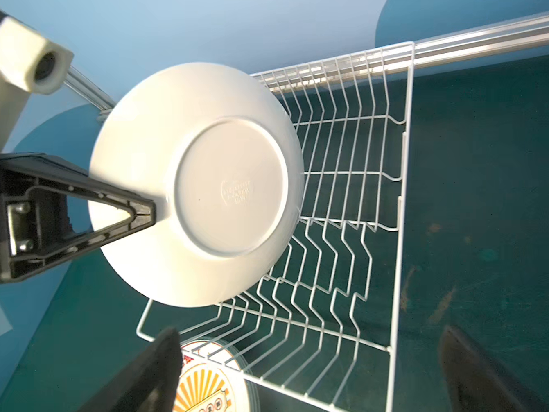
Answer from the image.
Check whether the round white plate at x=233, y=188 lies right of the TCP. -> no
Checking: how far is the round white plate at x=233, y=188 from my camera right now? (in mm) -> 236 mm
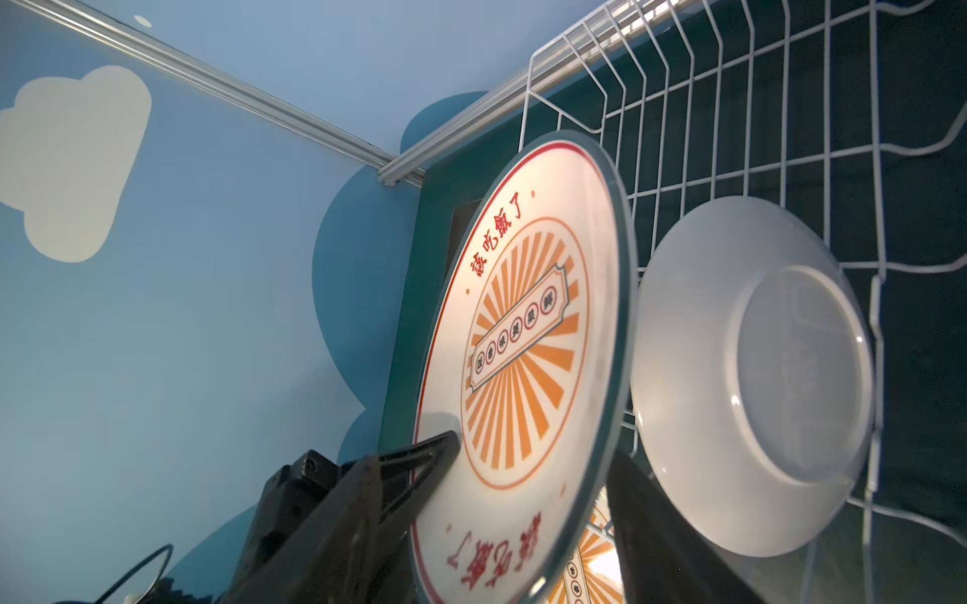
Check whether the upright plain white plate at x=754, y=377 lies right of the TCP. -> yes
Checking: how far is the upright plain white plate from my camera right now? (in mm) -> 178 mm
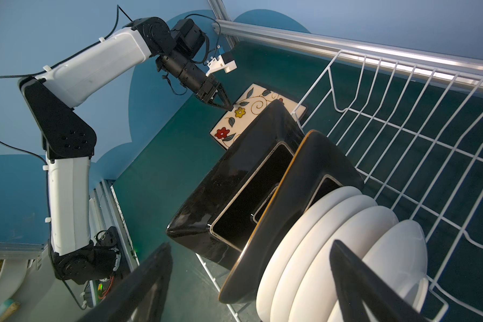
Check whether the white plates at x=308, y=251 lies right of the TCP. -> yes
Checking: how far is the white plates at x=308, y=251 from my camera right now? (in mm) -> 174 mm
